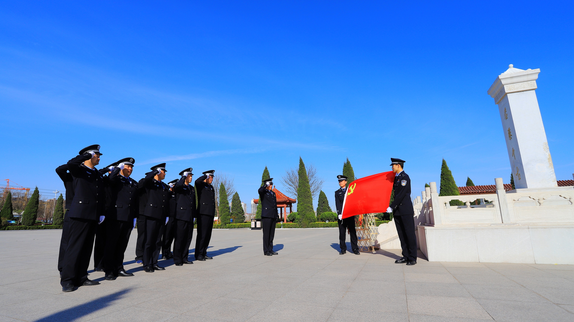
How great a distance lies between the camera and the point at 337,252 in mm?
7508

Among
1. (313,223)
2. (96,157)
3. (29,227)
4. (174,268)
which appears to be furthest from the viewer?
(29,227)

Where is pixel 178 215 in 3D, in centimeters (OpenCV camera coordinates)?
(-246, 122, 625)

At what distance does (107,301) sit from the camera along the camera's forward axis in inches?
128

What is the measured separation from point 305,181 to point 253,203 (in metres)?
15.9

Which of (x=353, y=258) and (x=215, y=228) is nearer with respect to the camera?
(x=353, y=258)

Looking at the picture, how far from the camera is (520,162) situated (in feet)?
28.8

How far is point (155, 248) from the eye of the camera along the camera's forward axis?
5312mm

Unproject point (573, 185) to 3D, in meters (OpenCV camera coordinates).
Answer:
(19.94, 1.68, 19.30)

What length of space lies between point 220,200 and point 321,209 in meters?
11.1

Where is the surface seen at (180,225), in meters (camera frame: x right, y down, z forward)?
(-2.39, 1.46, 6.21)

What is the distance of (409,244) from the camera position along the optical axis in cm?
550

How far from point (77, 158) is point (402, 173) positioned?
599cm

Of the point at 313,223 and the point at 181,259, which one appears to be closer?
the point at 181,259

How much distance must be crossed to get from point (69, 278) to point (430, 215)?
23.2 feet

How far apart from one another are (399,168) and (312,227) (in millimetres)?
18730

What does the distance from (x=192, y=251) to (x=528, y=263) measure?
8.57 m

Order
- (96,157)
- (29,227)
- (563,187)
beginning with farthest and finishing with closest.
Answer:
(29,227)
(563,187)
(96,157)

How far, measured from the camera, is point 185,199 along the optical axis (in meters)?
6.39

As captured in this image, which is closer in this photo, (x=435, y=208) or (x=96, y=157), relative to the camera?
(x=96, y=157)

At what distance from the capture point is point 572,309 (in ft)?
8.71

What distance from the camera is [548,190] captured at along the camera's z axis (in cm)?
729

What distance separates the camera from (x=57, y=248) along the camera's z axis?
954cm
